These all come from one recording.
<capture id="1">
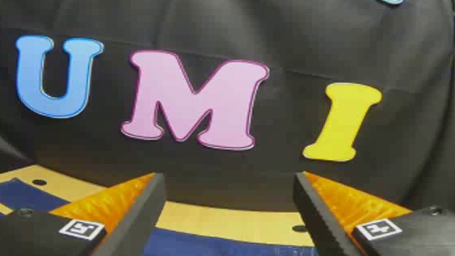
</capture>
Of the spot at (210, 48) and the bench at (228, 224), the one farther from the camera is the bench at (228, 224).
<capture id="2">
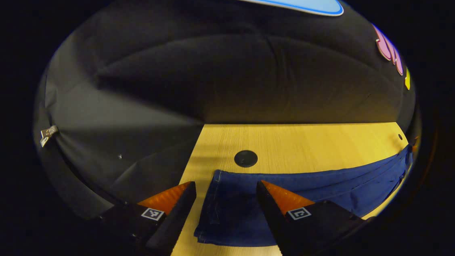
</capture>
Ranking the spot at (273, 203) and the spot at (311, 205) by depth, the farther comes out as the spot at (273, 203).
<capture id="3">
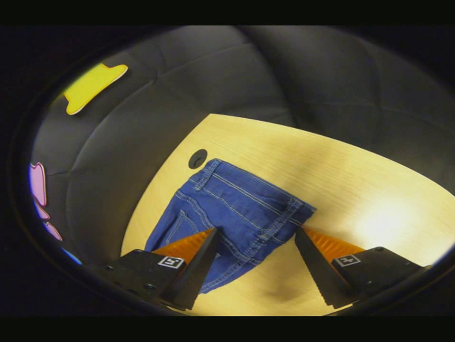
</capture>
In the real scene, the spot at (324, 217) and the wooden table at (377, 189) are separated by 6.6 centimetres, point to point.
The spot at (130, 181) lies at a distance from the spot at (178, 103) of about 22.1 centimetres.
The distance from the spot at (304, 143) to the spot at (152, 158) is 30.9 centimetres.
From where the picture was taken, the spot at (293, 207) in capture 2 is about 7.6 centimetres away.
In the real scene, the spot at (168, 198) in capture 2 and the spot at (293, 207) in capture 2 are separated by 10.9 centimetres, point to point.
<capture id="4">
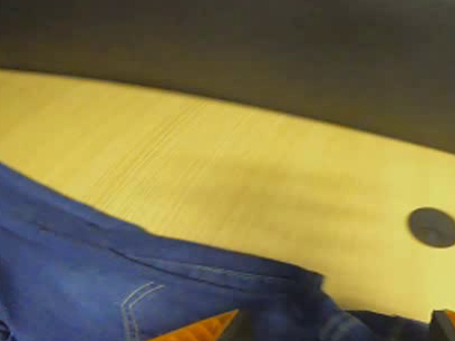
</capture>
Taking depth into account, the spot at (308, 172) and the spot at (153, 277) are 15.3 centimetres apart.
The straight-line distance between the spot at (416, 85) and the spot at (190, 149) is 19.7 centimetres.
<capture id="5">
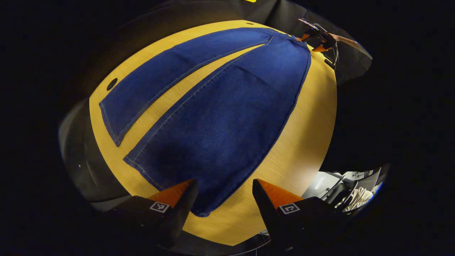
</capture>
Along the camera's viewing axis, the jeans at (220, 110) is 17.8 centimetres out.
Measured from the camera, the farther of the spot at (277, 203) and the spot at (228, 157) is the spot at (228, 157).
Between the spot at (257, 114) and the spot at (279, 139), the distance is 6.3 centimetres.
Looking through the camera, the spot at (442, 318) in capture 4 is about 10.9 centimetres away.
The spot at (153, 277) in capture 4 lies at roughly 20.9 centimetres from the camera.
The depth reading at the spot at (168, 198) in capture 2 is 9.4 centimetres.
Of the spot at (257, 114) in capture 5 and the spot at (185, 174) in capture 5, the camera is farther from the spot at (257, 114) in capture 5.
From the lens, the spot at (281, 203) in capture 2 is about 8.5 centimetres away.
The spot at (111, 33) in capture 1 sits 58.1 centimetres from the camera.
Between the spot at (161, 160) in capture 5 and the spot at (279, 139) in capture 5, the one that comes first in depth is the spot at (161, 160) in capture 5.
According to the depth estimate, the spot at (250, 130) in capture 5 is 17.9 centimetres from the camera.
